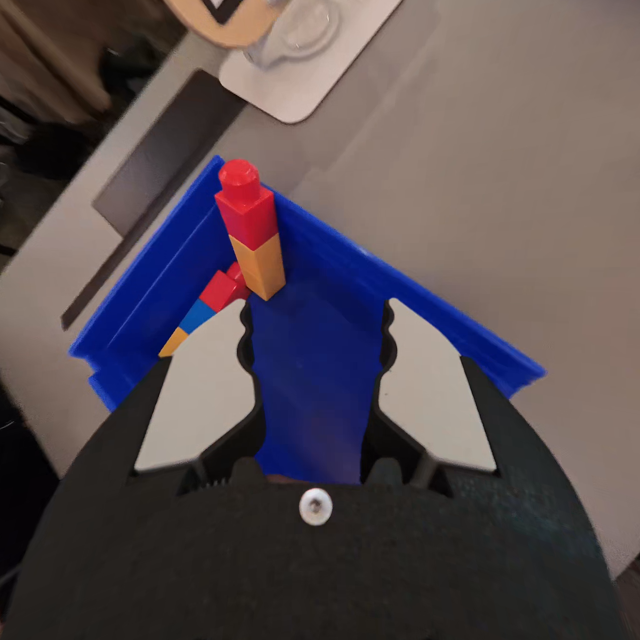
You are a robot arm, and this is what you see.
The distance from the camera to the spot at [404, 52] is 312mm.
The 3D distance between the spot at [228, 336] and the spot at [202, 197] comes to 192mm.
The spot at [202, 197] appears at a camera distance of 237mm.
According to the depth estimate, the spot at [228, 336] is 98mm from the camera.
